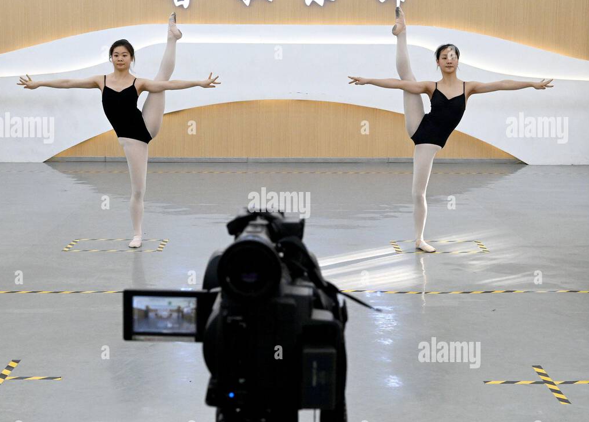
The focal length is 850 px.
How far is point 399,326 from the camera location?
15.1 ft

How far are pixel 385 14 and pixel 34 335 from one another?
9.45 metres

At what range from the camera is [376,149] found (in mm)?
12915

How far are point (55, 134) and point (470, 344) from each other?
31.7 ft

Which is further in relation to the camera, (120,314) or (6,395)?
(120,314)

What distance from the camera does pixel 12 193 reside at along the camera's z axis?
30.9 ft

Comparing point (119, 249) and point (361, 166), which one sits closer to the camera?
point (119, 249)

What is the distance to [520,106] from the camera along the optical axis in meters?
12.8

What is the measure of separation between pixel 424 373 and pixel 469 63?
960 cm

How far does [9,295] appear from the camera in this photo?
17.0 feet

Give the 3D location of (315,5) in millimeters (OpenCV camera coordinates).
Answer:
(313, -3028, 12633)

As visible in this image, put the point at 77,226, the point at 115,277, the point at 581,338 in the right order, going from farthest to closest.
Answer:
the point at 77,226, the point at 115,277, the point at 581,338

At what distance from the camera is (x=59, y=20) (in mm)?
12615

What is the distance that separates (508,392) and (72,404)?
1822 mm

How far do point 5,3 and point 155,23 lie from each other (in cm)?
224

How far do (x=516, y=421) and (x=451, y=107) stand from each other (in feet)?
11.8

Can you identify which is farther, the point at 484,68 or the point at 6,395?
the point at 484,68

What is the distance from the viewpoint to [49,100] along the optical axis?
1261cm

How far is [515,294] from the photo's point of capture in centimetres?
530

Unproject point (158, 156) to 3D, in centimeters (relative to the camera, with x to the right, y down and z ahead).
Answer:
(-207, -83, 1292)

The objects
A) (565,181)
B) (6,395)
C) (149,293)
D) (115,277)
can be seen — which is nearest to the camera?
(149,293)

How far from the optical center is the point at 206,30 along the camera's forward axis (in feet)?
41.3

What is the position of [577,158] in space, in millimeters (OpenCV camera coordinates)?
(4283, -797, 12991)
